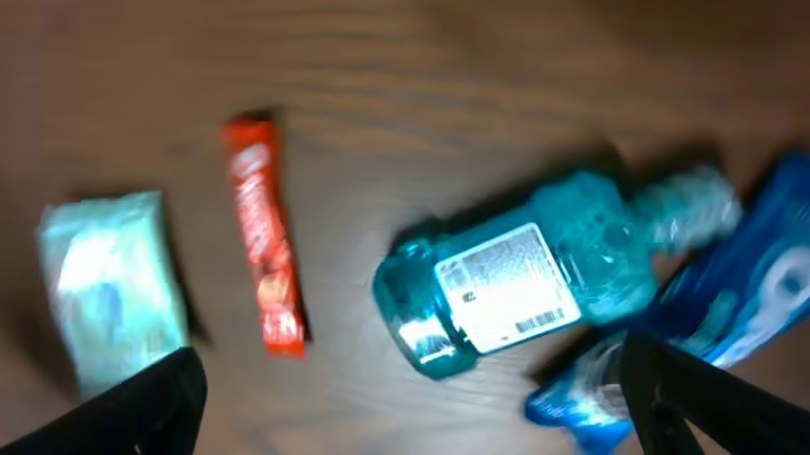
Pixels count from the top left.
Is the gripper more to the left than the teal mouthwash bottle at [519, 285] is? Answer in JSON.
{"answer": true}
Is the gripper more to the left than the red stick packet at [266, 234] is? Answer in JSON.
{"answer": false}
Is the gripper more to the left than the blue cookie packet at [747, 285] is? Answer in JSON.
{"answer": true}
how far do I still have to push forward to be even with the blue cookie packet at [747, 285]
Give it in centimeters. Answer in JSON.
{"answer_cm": 8.9}
